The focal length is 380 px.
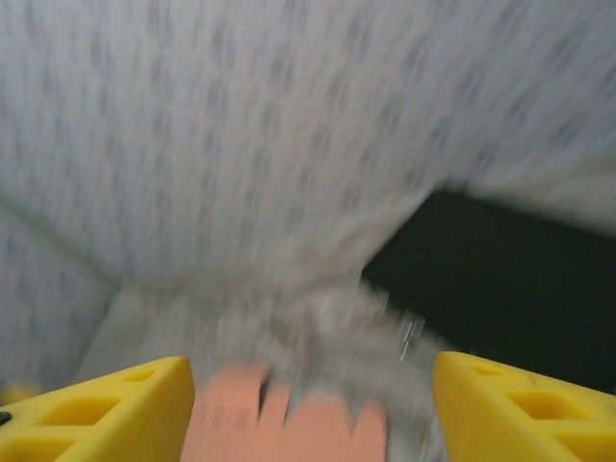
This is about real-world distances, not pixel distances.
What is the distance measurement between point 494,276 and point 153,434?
1.384 feet

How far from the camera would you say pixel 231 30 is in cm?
50.4

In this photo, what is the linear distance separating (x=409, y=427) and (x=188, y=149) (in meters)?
0.54

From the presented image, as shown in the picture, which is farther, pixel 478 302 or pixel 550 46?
pixel 550 46

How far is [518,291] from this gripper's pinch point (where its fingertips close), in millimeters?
378

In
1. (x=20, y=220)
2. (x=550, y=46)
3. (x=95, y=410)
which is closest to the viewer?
(x=95, y=410)

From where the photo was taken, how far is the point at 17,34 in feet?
1.75

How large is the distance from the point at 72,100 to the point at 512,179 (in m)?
0.72

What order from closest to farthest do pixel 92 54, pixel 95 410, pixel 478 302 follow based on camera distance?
pixel 95 410 < pixel 478 302 < pixel 92 54

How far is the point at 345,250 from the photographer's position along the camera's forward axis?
2.116 feet

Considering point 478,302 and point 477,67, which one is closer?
point 478,302

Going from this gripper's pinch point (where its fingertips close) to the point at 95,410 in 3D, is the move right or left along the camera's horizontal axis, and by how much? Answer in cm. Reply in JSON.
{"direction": "left", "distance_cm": 4.3}

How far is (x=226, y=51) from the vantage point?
525 millimetres

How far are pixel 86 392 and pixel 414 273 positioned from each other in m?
0.44

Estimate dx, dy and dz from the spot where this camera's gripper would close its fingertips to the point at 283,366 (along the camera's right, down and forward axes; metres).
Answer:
(-0.039, 0.162, 0.455)

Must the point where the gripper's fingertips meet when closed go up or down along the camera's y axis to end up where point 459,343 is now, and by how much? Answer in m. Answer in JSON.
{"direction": "down", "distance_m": 0.082}

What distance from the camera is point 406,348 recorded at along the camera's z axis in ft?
1.57

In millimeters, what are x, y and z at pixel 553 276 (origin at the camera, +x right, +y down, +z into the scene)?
(256, 47, 390)

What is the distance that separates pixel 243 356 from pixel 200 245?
32.4 cm

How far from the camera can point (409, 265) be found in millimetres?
483

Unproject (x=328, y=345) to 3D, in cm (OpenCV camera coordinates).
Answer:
(2.8, 16.2, 53.7)

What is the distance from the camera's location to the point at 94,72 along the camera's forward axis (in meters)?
0.57

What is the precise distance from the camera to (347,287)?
23.21 inches

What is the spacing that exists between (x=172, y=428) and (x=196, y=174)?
2.138 ft

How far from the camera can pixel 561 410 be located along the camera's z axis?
0.07 metres

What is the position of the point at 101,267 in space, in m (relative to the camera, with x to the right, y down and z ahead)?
(-0.514, 0.088, 0.924)
